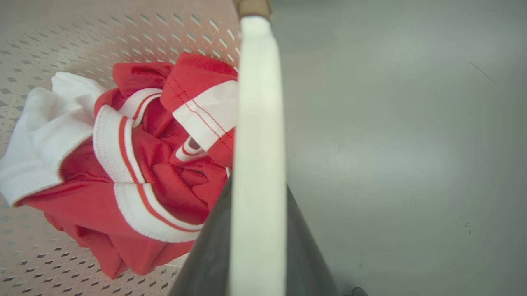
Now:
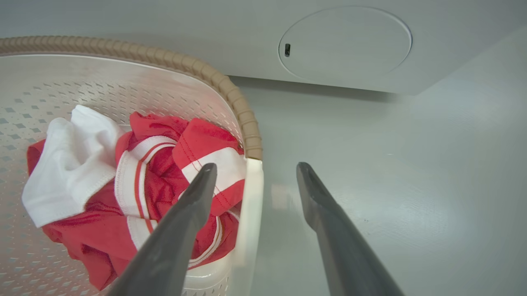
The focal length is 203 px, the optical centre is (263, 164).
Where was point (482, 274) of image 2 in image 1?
[453, 92]
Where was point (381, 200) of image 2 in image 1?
[382, 56]
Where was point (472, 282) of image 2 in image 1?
[446, 97]
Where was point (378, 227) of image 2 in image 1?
[381, 72]
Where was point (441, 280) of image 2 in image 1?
[425, 98]
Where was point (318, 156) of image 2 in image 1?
[338, 35]
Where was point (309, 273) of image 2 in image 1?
[338, 101]
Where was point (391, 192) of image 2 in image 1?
[388, 49]
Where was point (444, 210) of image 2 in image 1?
[424, 56]
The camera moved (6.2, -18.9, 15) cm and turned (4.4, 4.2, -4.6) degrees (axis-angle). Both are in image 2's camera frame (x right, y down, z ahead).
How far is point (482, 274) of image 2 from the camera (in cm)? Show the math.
In image 1: (453, 92)
Lens distortion: too large to triangulate
Estimated depth: about 20.4 cm
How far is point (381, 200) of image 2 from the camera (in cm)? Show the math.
In image 1: (382, 56)
Lens distortion: small
With the camera's turn undone = (382, 56) rotated by (-4.4, -4.2, 4.6) degrees = (366, 87)
Shift in y = 87 - 200 = -113 px
Pixels from centre = 87 - 164 = -77 px
Depth = (focal length * move down - pixels from centre * move ahead) / shift = (203 * (-18.9) - (-77) * 15) / (-113) = (-3836.7 - (-1155)) / (-113) = -2681.7 / (-113) = 23.7 cm
